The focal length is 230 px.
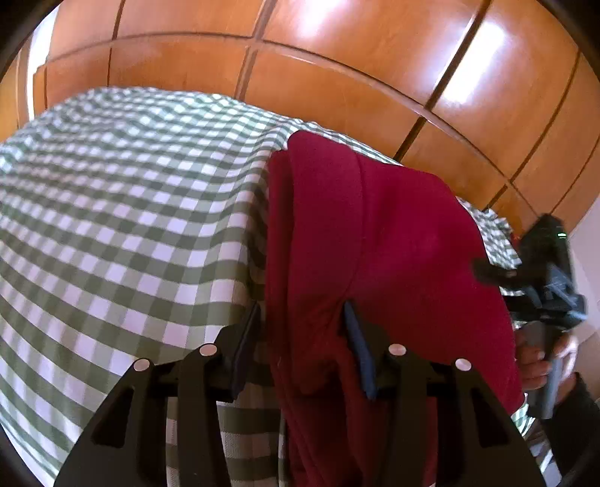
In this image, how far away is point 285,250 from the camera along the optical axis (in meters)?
0.138

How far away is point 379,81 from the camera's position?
357 millimetres

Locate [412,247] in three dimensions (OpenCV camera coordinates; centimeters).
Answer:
(8.4, -0.2, 15.7)

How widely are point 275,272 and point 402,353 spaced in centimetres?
8.3

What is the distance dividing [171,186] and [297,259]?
0.153m

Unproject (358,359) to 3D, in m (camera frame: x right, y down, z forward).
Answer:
(0.024, 0.044, 0.084)

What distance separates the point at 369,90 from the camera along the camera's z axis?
14.76 inches

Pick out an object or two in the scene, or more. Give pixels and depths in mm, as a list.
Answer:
- red garment [375, 244]: 147 mm
- green-and-white checked cloth [124, 210]: 155 mm

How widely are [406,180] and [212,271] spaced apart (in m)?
0.181

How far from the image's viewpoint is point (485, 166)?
17.90 inches

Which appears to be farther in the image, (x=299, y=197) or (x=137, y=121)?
(x=137, y=121)

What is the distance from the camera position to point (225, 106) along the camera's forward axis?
329 millimetres

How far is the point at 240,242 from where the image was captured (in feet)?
0.502

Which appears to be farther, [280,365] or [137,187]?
[137,187]

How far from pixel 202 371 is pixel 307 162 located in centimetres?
13.7

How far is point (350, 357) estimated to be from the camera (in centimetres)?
9.2

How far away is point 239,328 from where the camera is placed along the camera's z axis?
90mm

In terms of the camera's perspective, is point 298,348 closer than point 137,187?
Yes
